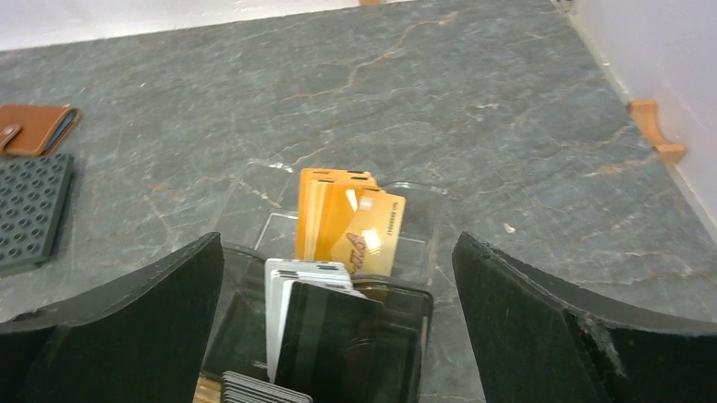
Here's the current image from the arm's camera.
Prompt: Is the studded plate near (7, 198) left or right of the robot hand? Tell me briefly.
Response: Looks like left.

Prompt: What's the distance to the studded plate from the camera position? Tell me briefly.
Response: Around 391 mm.

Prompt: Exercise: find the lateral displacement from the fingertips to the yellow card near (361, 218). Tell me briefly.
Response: From here, 16 mm right.

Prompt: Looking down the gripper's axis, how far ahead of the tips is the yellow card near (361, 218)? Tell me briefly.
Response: About 92 mm, forward only.

